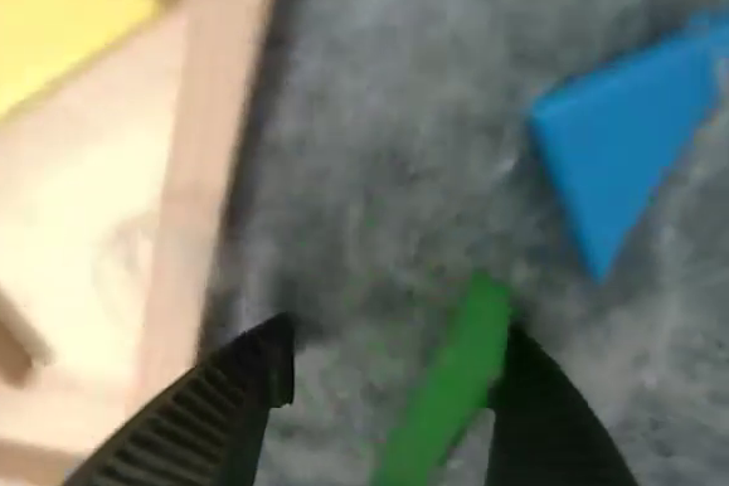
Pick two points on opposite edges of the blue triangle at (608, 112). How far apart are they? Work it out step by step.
Real size ≈ 2.1 cm
Opposite edges: (566, 85), (676, 157)
Apparent size = √((676 - 566)² + (157 - 85)²) = 131 px
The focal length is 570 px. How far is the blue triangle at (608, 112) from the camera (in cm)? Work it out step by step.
Distance = focal length × real size / apparent size = 570 × 2.1 / 131 = 9.1 cm
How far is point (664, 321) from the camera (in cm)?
11.6
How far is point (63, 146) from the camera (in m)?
0.105
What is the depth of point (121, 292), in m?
0.116
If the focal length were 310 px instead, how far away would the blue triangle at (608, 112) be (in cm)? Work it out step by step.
Distance = focal length × real size / apparent size = 310 × 2.1 / 131 = 5.0 cm
